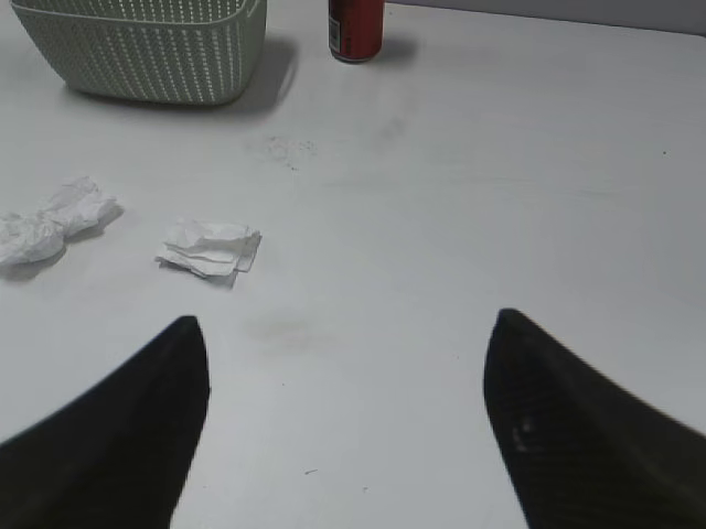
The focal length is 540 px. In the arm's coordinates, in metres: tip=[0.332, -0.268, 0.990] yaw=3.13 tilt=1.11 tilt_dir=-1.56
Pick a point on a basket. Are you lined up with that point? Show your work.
Basket: pixel (145, 50)
Going straight down, the gripper lands at: (363, 524)
Error right in the image ≈ -0.136 m
Error up in the image ≈ 0.281 m
Image right, in the arm's axes = (cos(yaw), sin(yaw)) = (cos(3.13), sin(3.13)) = (-1.000, 0.012)
Image up, in the arm's axes = (-sin(yaw), cos(yaw)) = (-0.012, -1.000)
Move = error right * image right + error up * image up = -0.136 * (-1.000, 0.012) + 0.281 * (-0.012, -1.000) = (0.133, -0.283) m
New position = tip + move = (0.332, -0.268) + (0.133, -0.283) = (0.465, -0.551) m
Length of the move = sqrt(0.133^2 + (-0.283)^2) = 0.313 m
Lined up (within 0.02 m)? 0.313 >= 0.02, so no
